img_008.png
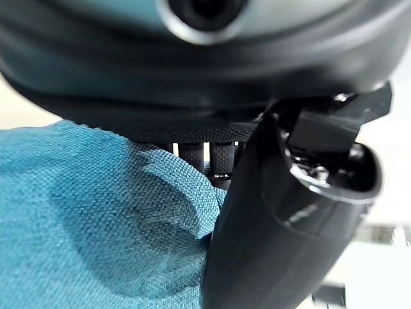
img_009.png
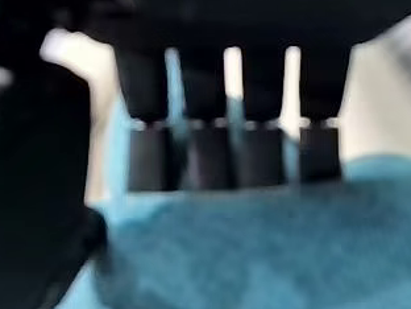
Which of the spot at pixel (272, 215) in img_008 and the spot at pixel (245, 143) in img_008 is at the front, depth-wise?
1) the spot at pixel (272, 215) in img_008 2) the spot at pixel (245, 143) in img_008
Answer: 1
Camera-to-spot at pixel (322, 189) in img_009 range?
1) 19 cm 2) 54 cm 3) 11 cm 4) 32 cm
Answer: 3
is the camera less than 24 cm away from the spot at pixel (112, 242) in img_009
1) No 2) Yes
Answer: 2
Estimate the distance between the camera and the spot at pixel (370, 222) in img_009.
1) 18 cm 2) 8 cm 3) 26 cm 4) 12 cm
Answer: 4
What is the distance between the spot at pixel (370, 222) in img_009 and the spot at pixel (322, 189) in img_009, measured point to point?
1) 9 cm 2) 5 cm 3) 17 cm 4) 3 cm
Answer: 4
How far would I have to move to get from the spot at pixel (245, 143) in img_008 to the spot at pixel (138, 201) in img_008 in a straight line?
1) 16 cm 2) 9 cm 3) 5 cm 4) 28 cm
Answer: 3
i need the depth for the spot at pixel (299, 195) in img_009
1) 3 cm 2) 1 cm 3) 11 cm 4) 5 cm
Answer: 3
